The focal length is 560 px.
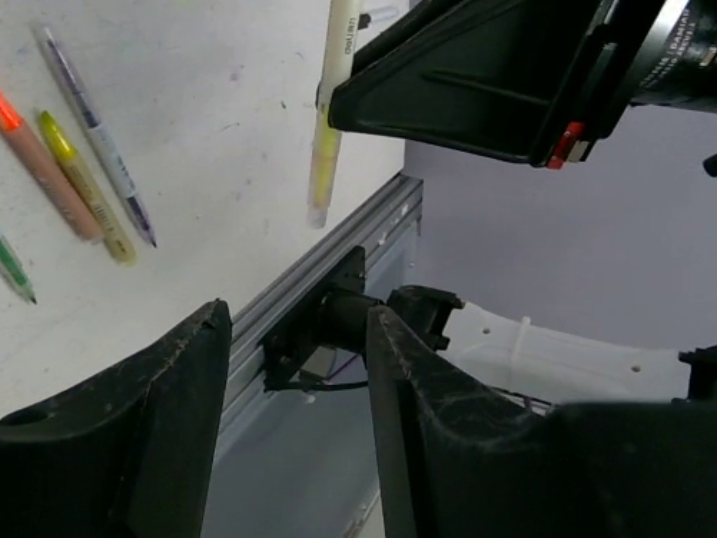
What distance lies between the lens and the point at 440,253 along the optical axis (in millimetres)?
857

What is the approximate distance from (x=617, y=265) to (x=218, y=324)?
0.714m

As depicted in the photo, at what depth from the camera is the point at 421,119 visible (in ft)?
0.663

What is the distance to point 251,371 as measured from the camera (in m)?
0.520

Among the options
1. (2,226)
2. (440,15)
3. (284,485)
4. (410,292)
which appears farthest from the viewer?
(284,485)

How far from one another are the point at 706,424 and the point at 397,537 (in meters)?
0.079

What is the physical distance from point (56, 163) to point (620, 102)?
0.260m

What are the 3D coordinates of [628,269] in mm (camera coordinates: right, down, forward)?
(347, 0, 746)

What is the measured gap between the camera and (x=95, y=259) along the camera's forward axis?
31.8 cm

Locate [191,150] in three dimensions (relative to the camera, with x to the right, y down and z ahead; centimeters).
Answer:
(-11.3, -8.0, 37.1)

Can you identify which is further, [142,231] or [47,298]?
[142,231]

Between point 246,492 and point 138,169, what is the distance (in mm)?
374

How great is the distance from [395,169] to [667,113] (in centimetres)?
31.1

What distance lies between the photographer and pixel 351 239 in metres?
0.650

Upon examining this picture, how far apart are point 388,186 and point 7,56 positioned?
53.3 centimetres

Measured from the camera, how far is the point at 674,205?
2.243 feet

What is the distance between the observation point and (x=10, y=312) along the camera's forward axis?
0.906 feet

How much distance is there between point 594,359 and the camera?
18.68 inches

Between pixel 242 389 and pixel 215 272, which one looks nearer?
pixel 215 272

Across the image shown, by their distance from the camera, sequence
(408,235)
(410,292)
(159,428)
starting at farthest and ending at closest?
(408,235)
(410,292)
(159,428)

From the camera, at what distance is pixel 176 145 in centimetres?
35.7

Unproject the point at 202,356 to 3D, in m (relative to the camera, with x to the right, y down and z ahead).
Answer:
(-0.034, 0.019, 0.122)
